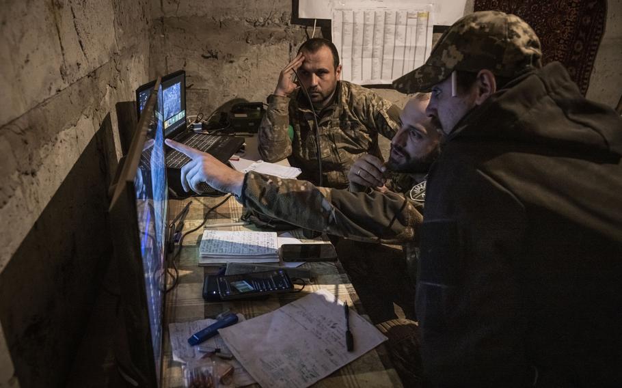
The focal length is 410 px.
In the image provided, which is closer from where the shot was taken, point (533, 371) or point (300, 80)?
point (533, 371)

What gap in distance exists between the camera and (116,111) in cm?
145

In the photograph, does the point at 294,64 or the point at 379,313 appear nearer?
the point at 379,313

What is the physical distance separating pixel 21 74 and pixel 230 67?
6.69ft

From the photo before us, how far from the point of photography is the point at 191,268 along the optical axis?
1198mm

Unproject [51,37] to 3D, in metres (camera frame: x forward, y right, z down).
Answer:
(0.88, -0.56, -0.34)

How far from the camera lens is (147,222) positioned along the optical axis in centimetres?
69

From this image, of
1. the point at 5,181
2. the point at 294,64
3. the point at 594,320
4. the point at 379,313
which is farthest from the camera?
the point at 294,64

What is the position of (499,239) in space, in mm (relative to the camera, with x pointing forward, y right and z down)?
(795, 368, 89)

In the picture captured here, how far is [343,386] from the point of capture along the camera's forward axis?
0.84 meters

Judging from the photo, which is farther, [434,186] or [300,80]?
[300,80]

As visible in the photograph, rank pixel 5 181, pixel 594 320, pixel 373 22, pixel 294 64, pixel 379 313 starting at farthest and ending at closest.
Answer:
1. pixel 373 22
2. pixel 294 64
3. pixel 379 313
4. pixel 594 320
5. pixel 5 181

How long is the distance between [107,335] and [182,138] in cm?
138

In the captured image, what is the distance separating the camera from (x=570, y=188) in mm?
803

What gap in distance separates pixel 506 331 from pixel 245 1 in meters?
2.39

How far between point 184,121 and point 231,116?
0.39m

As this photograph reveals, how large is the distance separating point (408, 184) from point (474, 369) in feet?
3.44

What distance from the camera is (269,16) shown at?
2.59m

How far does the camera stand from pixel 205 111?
8.98 ft

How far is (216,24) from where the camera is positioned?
8.36 feet

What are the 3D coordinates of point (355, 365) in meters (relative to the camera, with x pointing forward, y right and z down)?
(0.90, 0.10, 0.38)

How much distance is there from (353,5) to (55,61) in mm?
2166

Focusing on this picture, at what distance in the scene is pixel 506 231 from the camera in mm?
794
